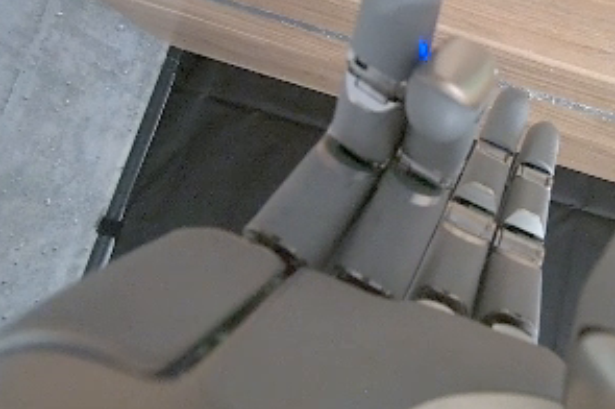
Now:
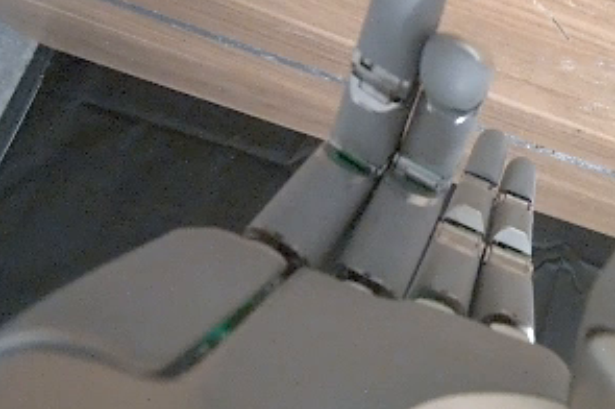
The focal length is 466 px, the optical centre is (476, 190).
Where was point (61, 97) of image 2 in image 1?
[189, 91]
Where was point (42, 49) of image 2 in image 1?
[173, 50]
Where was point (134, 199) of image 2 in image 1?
[252, 180]
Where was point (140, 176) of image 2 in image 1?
[256, 159]
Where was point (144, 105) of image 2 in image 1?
[256, 95]
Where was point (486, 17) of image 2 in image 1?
out of view
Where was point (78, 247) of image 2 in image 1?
[209, 223]
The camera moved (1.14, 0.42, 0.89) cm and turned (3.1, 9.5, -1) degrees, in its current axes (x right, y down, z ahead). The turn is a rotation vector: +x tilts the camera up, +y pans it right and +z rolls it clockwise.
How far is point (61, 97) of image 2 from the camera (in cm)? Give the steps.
Match in image 1: (189, 91)
Lens distortion: small, but non-square pixels can throw off triangulation
Depth by eye ≈ 63.1 cm
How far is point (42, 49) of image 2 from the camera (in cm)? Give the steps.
Match in image 1: (173, 50)
Lens distortion: small, but non-square pixels can throw off triangulation
Depth by eye ≈ 63.4 cm
